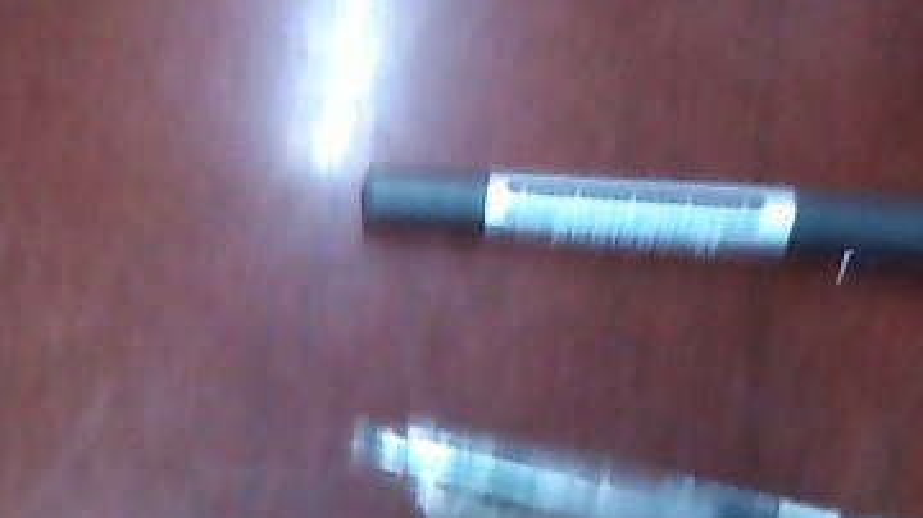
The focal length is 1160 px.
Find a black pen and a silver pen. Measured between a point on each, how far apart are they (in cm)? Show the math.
Black pen: pixel (619, 214), depth ≈ 21.6 cm
Silver pen: pixel (557, 503), depth ≈ 20.2 cm
Offset across the image ≈ 5.5 cm
Depth offset = 21.6 − 20.2 = 1.4 cm
Distance = √(offset across the image² + depth offset²) = √(5.5² + 1.4²) = 5.7 cm
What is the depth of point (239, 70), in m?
0.23
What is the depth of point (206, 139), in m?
0.23
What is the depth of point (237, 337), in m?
0.21
